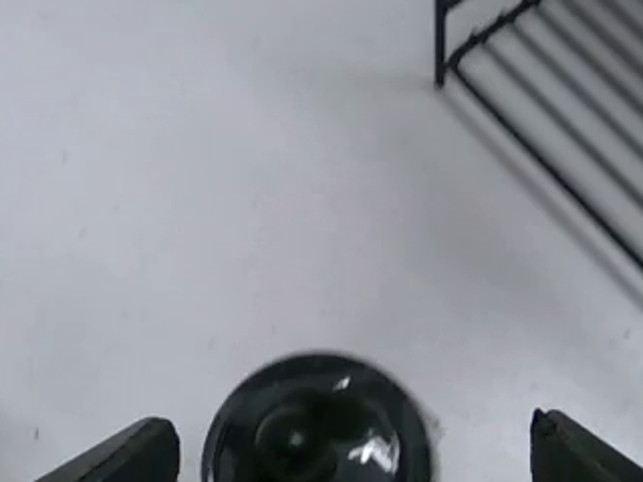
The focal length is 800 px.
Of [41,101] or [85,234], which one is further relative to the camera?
[41,101]

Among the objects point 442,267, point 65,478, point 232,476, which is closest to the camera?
point 65,478

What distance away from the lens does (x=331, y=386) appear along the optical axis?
198 millimetres

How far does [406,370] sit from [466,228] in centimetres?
6.7

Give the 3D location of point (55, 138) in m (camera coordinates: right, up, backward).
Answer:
(-0.123, 0.047, -0.388)

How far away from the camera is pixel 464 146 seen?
14.00 inches

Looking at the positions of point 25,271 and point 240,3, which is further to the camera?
point 240,3

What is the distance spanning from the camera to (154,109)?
0.39 m

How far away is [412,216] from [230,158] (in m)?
0.09

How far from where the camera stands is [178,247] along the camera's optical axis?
356 millimetres

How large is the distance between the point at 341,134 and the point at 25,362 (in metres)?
0.17

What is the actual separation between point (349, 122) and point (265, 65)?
2.03 inches

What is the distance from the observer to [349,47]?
38.5cm

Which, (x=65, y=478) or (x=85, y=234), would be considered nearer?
(x=65, y=478)

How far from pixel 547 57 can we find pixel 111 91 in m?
0.20

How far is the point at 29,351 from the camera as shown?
1.134 ft

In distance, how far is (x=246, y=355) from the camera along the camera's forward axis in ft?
1.09

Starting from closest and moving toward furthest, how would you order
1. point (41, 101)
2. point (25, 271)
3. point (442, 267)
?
point (442, 267) < point (25, 271) < point (41, 101)

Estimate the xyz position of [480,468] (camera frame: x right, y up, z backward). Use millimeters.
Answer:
(61, -88, -297)

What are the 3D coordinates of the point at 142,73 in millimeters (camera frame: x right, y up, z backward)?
(-84, 78, -395)

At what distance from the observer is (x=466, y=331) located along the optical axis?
321 mm

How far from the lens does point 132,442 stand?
0.419ft

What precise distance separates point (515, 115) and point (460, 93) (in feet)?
0.09
